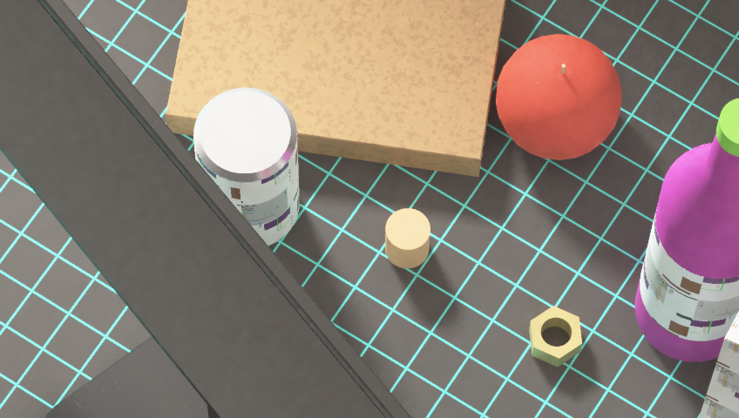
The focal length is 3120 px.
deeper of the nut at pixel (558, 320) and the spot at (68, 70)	the nut at pixel (558, 320)
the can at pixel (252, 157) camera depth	1.98 m
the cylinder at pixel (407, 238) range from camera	2.06 m
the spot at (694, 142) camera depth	2.12 m
